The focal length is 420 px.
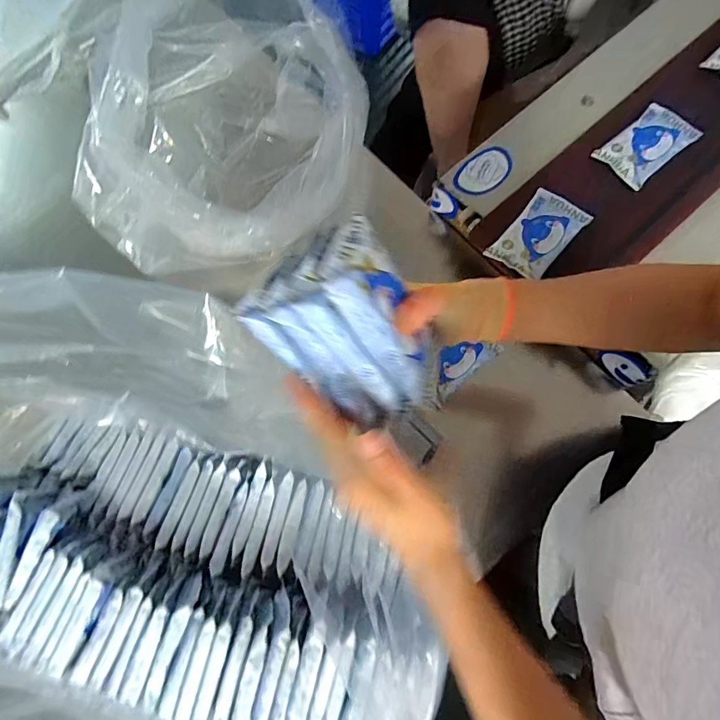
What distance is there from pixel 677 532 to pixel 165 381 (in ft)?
1.616

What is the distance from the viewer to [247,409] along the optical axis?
541mm

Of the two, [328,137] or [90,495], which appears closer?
[90,495]

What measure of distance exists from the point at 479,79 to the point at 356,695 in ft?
3.533

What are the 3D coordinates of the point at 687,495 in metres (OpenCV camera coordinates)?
(0.167, 0.069, 0.213)

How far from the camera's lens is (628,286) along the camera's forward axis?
0.350m

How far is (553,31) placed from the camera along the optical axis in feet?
3.043

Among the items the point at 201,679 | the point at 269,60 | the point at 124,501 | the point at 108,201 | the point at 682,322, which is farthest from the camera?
the point at 269,60

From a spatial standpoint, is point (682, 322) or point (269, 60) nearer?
point (682, 322)

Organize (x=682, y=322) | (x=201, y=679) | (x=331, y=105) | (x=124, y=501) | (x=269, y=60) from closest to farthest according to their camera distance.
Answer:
(x=682, y=322)
(x=201, y=679)
(x=124, y=501)
(x=331, y=105)
(x=269, y=60)

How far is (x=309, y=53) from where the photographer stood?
2.394 ft

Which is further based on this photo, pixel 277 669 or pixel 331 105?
pixel 331 105

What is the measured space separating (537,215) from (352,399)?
0.462 meters

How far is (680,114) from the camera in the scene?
648mm

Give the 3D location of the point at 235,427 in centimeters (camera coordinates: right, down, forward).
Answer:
(-16.3, 8.9, 54.8)

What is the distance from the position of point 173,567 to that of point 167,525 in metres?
0.052

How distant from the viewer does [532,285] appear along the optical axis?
1.200ft

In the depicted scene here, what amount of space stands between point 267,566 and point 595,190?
736 millimetres

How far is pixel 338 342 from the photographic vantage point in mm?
272

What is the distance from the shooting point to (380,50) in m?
1.652

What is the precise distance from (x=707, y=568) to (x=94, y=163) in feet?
2.803

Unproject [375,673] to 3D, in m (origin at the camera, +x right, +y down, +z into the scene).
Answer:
(0.016, 0.314, 0.418)

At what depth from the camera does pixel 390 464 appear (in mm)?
248
